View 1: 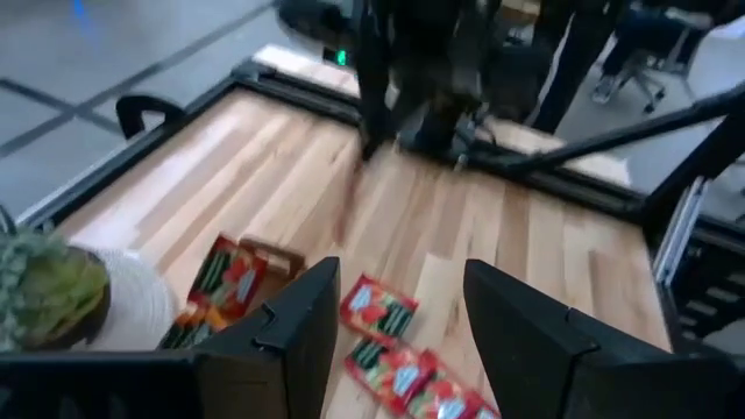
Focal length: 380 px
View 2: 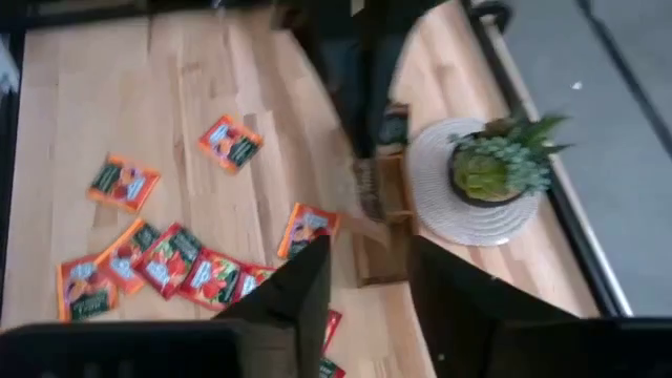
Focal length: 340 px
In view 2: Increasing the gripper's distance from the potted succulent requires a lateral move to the left.
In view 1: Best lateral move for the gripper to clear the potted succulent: right.
